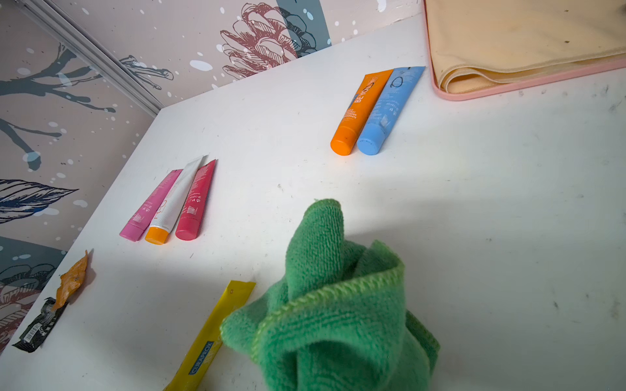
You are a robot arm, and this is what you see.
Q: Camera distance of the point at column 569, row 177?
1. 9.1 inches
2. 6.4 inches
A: 2.
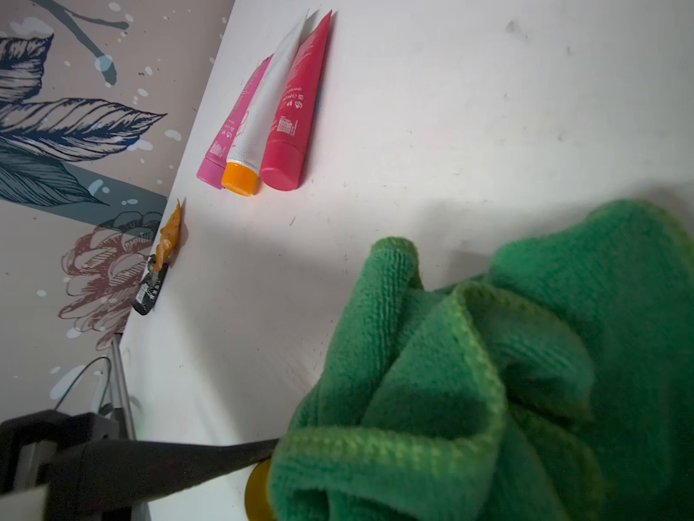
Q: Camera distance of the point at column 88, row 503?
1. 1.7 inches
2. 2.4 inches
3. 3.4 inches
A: 3.
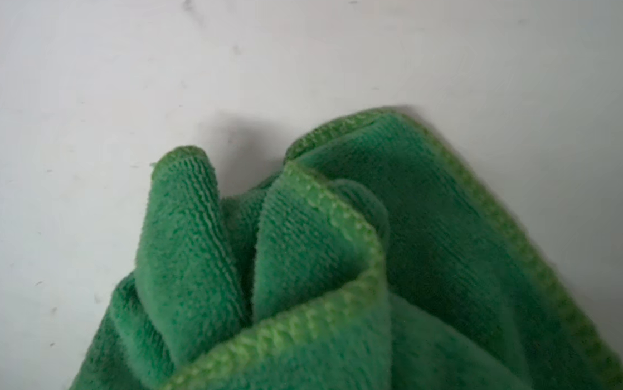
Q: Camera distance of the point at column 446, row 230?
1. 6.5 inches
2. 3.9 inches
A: 2.
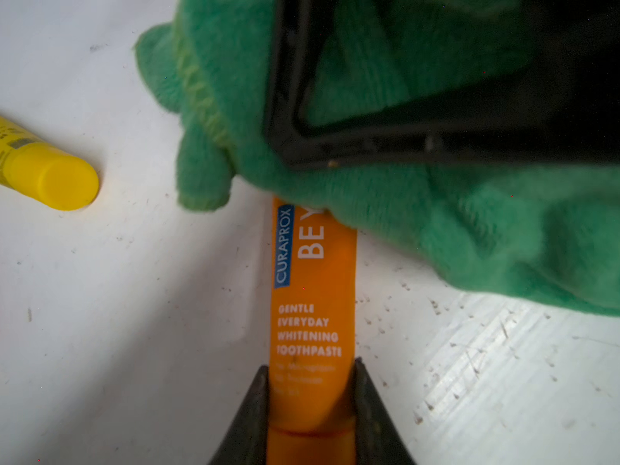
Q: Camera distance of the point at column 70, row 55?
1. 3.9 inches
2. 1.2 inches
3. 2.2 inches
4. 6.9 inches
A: 4.
